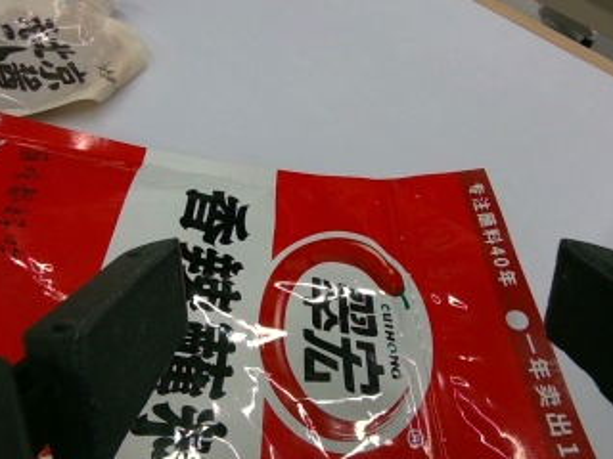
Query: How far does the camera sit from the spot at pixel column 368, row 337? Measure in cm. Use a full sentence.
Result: The range from the camera to the spot at pixel column 368, row 337 is 15.0 centimeters.
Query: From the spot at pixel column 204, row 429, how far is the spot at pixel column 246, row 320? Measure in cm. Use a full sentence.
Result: Going straight from the spot at pixel column 204, row 429 to the spot at pixel column 246, row 320 covers 3.7 centimeters.
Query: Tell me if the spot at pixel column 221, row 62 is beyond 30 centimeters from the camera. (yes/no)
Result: no
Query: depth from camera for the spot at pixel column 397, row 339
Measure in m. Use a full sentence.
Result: The distance from the camera to the spot at pixel column 397, row 339 is 0.149 meters.
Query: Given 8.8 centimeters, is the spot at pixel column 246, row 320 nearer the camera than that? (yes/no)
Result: no
